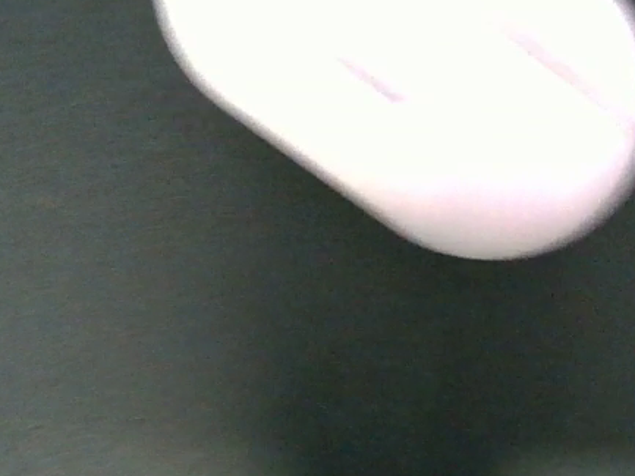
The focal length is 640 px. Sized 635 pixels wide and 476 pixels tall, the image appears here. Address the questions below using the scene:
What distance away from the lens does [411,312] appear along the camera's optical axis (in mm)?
102

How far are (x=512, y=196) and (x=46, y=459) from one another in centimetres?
9.0

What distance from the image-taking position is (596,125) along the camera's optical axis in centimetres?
8.0

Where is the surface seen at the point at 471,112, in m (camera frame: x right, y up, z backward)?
(0.019, 0.016, -0.080)

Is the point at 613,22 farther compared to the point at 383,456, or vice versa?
the point at 383,456

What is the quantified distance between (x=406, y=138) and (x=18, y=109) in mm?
64

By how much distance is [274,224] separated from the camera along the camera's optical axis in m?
0.102

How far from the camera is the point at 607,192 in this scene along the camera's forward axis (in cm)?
8.2

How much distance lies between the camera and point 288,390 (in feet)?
0.345

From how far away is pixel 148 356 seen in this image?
0.107 m

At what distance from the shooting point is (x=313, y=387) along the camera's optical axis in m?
0.105

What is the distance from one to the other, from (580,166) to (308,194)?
4.1 cm

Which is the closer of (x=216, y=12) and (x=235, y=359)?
(x=216, y=12)

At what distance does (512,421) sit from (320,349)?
0.111ft

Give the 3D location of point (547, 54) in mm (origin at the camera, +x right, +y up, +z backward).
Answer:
(29, 23, -79)

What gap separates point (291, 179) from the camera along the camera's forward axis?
0.332 ft

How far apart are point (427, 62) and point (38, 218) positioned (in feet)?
0.222

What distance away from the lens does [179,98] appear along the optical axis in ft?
0.334

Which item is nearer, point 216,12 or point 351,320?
point 216,12

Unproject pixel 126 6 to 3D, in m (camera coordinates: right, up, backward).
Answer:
(-0.029, 0.036, -0.101)

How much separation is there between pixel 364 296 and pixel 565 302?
3.2 centimetres
